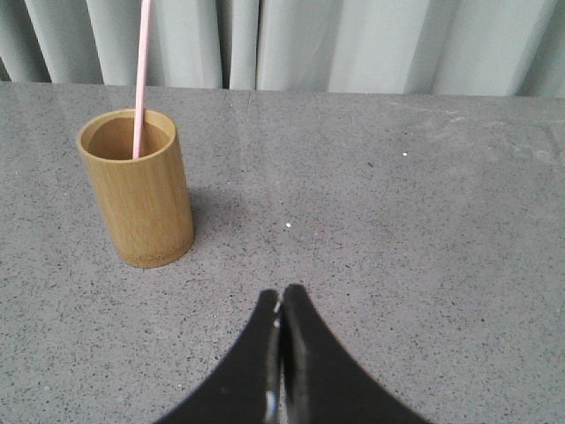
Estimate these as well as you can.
hand lateral shift for the bamboo cylinder: 12 cm left.
tool tip to the bamboo cylinder along axis: 23 cm.
